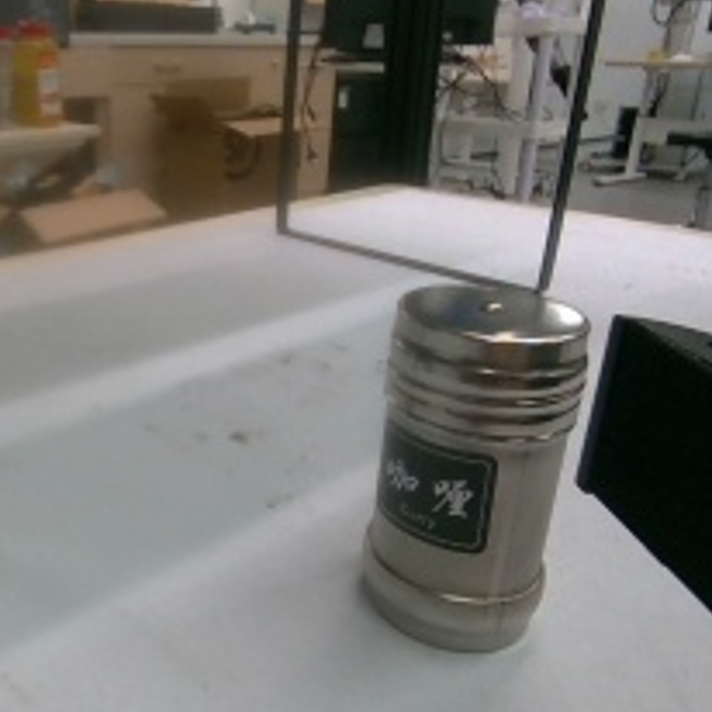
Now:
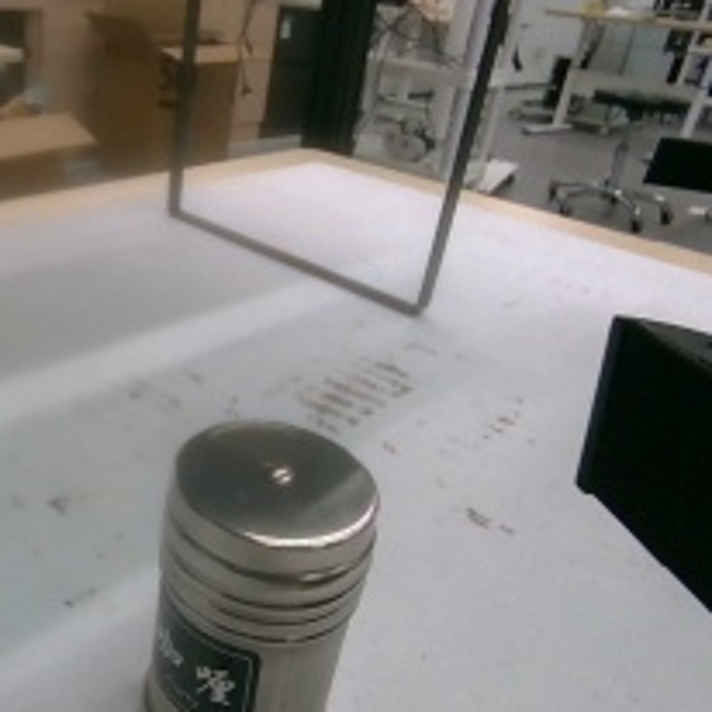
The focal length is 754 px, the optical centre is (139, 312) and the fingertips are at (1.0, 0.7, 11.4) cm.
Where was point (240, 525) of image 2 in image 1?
[471, 331]
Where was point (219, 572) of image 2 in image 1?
[454, 377]
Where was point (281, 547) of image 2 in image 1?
[512, 345]
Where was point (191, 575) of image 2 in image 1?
[426, 388]
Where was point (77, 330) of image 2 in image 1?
[218, 317]
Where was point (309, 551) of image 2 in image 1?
[537, 348]
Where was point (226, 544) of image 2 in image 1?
[460, 348]
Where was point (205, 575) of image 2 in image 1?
[440, 385]
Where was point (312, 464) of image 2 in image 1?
[519, 301]
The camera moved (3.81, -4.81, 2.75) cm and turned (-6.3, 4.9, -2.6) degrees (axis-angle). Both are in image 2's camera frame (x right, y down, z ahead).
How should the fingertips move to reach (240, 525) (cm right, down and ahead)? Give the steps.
Same point in image 1: (471, 331)
Lens distortion: small
With the camera's turn undone = (471, 331) rotated by (6.3, -4.9, 2.6) degrees = (398, 262)
Disparity in y = 262 - 525 = -263 px
Pixels from centre = 262 - 312 = -50 px
Depth = (focal length * move down - pixels from centre * move ahead) / disparity = (754 * (-4.81) - (-50) * 2.75) / (-263) = (-3626.74 - (-137.5)) / (-263) = -3489.24 / (-263) = 13.3 cm
Right of the camera = (x - centre x) * depth / focal length = (240 - 139) * 13.3 / 754 = 1.8 cm
Down from the camera = (y - centre y) * depth / focal length = (525 - 312) * 13.3 / 754 = 3.8 cm
Offset = (right, down, depth) - fingertips = (1.8, 3.8, 13.3) - (1.0, 0.7, 11.4) = (0.8, 3.1, 1.9) cm
Between the fingers? no
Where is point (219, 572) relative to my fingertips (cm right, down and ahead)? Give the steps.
Same point in image 1: (454, 377)
Lens distortion: small
With the camera's turn undone = (454, 377) rotated by (6.3, -4.9, 2.6) degrees = (378, 305)
Disparity in y = 305 - 572 = -267 px
Pixels from centre = 305 - 312 = -7 px
Depth = (focal length * move down - pixels from centre * move ahead) / disparity = (754 * (-4.81) - (-7) * 2.75) / (-267) = (-3626.74 - (-19.25)) / (-267) = -3607.49 / (-267) = 13.5 cm
Right of the camera = (x - centre x) * depth / focal length = (219 - 139) * 13.5 / 754 = 1.4 cm
Down from the camera = (y - centre y) * depth / focal length = (572 - 312) * 13.5 / 754 = 4.7 cm
Offset = (right, down, depth) - fingertips = (1.4, 4.7, 13.5) - (1.0, 0.7, 11.4) = (0.4, 4.0, 2.1) cm
Between the fingers? no
